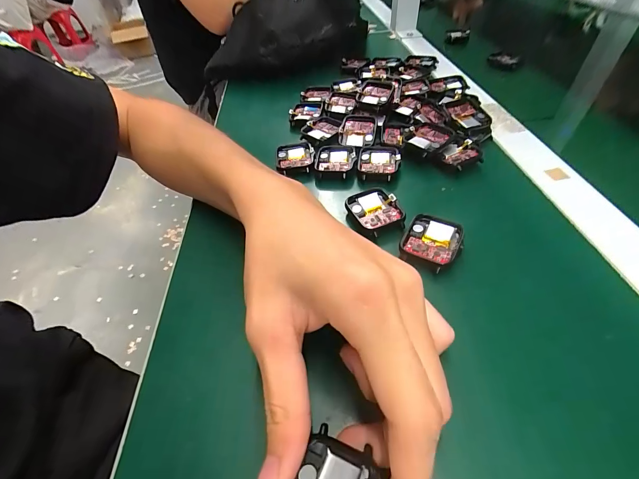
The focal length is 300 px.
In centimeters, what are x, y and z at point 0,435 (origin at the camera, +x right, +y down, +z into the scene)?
(-25.1, 15.4, 23.9)

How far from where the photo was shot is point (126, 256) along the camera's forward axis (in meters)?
1.27

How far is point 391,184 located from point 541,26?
3.974 feet

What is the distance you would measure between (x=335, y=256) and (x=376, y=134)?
223mm

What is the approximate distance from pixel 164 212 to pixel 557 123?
149.8 cm

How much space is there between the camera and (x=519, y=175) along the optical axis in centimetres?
26.2

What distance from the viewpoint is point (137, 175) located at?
5.166 ft

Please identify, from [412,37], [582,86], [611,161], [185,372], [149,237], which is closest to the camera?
[185,372]

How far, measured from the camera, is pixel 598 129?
0.79 m

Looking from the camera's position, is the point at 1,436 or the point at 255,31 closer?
the point at 1,436

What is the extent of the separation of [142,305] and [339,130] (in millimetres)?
1082

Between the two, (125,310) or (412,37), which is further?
(125,310)

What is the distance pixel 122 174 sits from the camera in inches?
62.16

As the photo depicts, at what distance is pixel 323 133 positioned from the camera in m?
0.33

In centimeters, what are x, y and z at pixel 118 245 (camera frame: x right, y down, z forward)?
(-87.6, 2.5, 132.5)

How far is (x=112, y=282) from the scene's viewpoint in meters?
1.18

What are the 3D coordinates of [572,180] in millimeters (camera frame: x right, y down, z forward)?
(214, -50, 257)

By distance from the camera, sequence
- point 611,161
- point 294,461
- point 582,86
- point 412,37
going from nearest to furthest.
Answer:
1. point 294,461
2. point 412,37
3. point 582,86
4. point 611,161

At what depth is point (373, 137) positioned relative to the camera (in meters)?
0.31

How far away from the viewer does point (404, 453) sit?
0.11m

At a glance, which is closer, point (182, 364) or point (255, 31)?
point (182, 364)

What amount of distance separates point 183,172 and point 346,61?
0.32m

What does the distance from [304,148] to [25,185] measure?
0.23m
